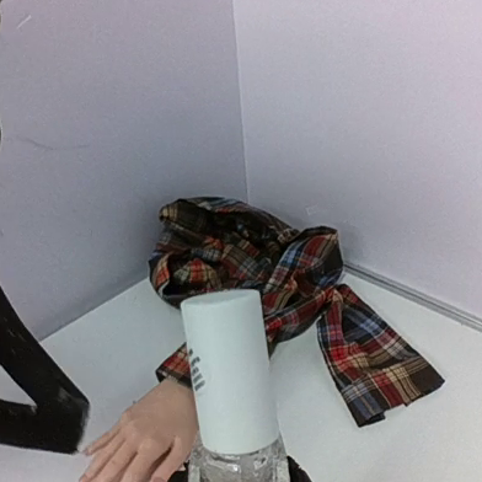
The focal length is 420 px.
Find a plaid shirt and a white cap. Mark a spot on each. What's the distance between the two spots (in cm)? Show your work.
Plaid shirt: pixel (220, 244), depth ~ 68.0 cm
White cap: pixel (223, 322), depth ~ 7.6 cm
Gap across the image ~ 5.7 cm
Depth gap = 68.0 - 7.6 = 60.4 cm
Straight-line distance = sqrt(gap across the image**2 + depth gap**2) = sqrt(5.7**2 + 60.4**2) = 60.7 cm
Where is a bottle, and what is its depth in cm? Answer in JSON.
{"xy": [240, 477], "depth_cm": 7.6}
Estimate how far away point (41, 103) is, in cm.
50.6
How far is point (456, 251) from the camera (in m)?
0.580
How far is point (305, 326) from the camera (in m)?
0.584
